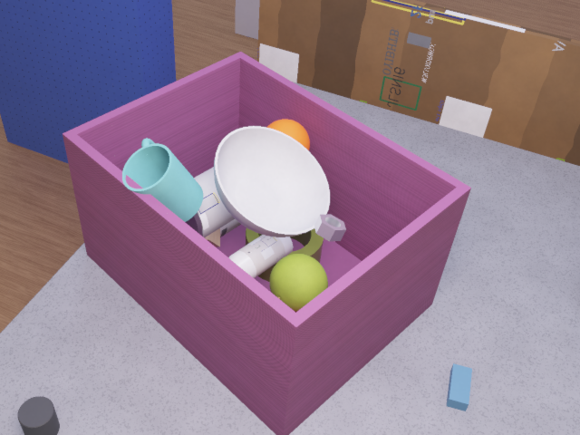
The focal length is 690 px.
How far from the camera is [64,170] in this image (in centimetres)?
216.9

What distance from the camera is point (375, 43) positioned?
132.0cm

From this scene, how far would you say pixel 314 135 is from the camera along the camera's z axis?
3.150 feet

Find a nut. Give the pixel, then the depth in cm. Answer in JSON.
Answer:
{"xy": [330, 227], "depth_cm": 81.4}

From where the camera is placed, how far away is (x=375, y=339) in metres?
0.865

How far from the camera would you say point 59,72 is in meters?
1.936

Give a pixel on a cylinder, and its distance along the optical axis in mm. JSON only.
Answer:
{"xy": [38, 417], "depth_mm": 764}

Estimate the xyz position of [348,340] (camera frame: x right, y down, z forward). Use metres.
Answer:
(0.067, 0.140, 0.790)

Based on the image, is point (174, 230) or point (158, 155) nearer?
point (174, 230)

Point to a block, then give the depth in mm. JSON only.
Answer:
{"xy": [459, 387], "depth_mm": 860}

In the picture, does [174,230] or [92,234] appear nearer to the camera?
[174,230]

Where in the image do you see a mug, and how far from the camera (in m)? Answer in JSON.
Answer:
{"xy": [172, 184], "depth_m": 0.780}

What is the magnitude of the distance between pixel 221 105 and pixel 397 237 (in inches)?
15.51

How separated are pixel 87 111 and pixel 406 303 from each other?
1.401m

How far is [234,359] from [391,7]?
2.493 ft

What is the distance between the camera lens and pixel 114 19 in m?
1.732

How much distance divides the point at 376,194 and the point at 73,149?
395mm

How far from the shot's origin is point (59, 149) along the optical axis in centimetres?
216.0

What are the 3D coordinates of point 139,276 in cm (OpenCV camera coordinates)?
(-19.5, 7.7, 88.8)

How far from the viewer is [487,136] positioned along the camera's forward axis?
1.351 m
